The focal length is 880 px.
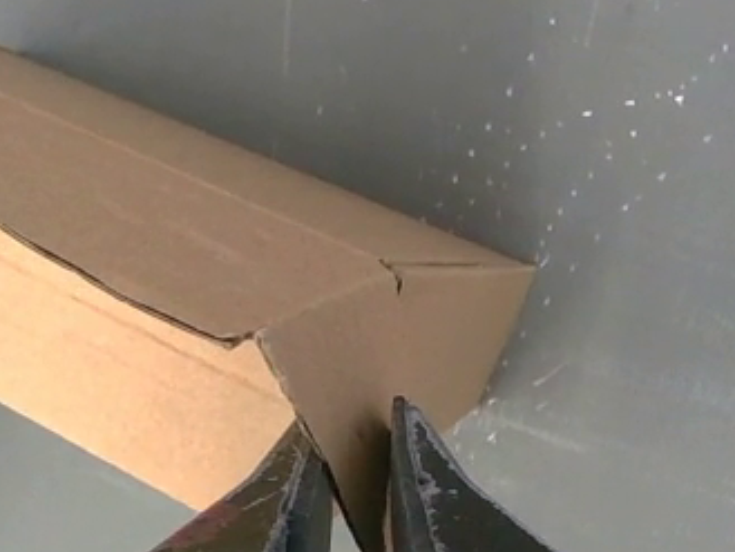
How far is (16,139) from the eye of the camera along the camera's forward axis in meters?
0.20

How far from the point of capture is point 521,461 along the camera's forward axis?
337 mm

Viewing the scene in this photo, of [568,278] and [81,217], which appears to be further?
[568,278]

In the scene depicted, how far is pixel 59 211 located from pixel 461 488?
105 mm

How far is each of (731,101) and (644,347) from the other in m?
0.09

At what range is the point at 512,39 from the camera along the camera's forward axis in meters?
0.34

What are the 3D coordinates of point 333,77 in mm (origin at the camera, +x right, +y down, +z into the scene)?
(-14, -81, 361)

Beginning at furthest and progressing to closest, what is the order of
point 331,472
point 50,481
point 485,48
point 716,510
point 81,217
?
1. point 50,481
2. point 485,48
3. point 716,510
4. point 81,217
5. point 331,472

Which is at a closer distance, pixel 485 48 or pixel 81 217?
pixel 81 217

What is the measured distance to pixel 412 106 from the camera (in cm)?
35.1

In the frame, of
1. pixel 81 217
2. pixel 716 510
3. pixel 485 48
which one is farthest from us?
pixel 485 48

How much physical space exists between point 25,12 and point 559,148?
253 millimetres

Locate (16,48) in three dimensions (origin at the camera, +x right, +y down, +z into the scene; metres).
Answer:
(-0.162, -0.105, 0.408)

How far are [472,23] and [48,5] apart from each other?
0.650ft

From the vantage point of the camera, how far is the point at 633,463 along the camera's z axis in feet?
1.06

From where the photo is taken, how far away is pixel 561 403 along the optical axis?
332 millimetres

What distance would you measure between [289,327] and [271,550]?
5.8 centimetres

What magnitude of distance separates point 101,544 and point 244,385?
27.2 centimetres

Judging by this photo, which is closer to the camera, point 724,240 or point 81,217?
point 81,217

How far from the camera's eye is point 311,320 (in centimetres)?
14.7

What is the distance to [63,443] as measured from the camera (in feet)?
1.32

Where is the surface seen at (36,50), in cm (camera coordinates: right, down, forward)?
(-15.1, -10.3, 40.5)

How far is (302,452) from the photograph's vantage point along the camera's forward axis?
12.2 cm
